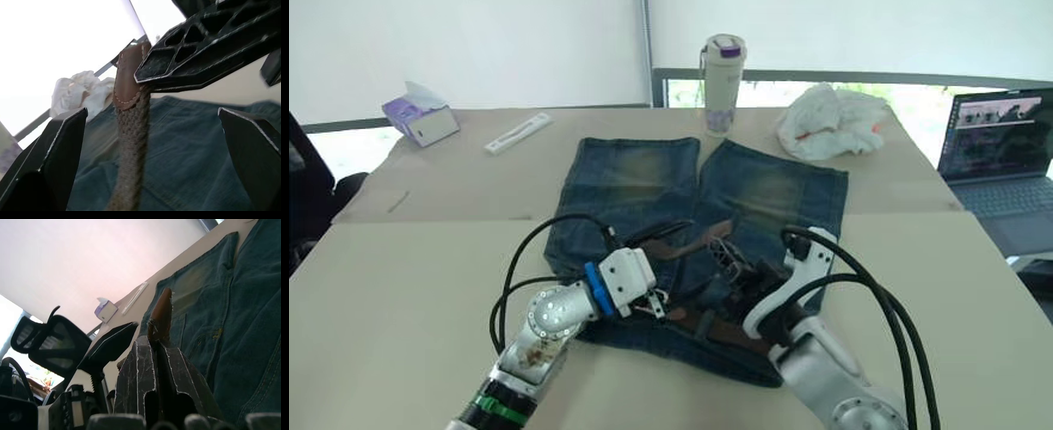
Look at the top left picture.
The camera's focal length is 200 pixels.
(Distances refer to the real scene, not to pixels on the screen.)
the point at (31, 79)–the point at (4, 65) distance:
11.3 cm
est. distance the point at (77, 143) to the point at (7, 93):
83.2 cm
larger camera distance the point at (31, 79) or the point at (233, 31):
the point at (31, 79)
